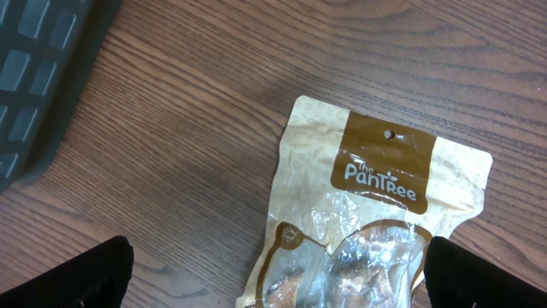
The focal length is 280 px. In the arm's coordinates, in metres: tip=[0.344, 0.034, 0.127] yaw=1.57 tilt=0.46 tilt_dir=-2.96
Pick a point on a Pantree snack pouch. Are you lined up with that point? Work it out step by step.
Pantree snack pouch: pixel (379, 186)
Spot straight below the gripper: (286, 198)
Error right in the picture ≈ 0.066 m
Error up in the picture ≈ 0.011 m
Picture right, in the arm's axes = (cos(yaw), sin(yaw)) = (cos(1.57), sin(1.57)) = (0.001, 1.000)
Picture up, in the arm's axes = (-sin(yaw), cos(yaw)) = (-1.000, 0.001)
Move = error right × picture right + error up × picture up = 0.066 × (0.001, 1.000) + 0.011 × (-1.000, 0.001) = (-0.011, 0.066) m
Target = tip + move = (0.344, 0.034) + (-0.011, 0.066) = (0.333, 0.100) m
Length of the move = √((-0.011)² + 0.066²) = 0.067 m
Lined up (within 0.02 m)? 0.067 ≥ 0.02, so no
